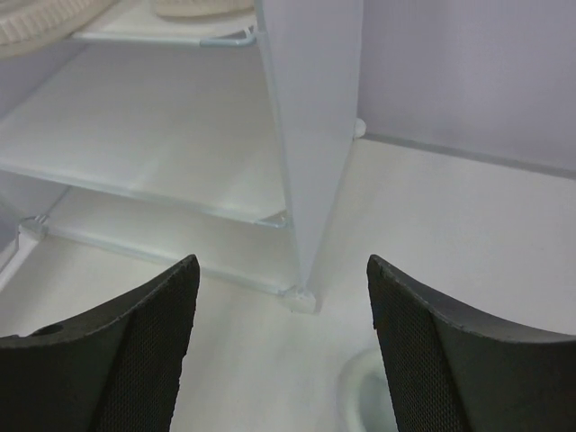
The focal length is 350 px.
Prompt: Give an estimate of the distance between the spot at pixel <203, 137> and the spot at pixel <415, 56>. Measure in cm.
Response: Estimated: 29.3 cm.

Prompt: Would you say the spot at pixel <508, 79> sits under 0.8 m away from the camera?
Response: Yes.

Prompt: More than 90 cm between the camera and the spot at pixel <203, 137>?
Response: No.

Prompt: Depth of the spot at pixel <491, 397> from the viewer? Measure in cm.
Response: 6.1 cm from the camera.

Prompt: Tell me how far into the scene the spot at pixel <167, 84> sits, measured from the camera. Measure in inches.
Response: Roughly 17.1 in.

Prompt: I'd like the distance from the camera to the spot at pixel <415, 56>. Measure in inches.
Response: Estimated at 17.7 in.

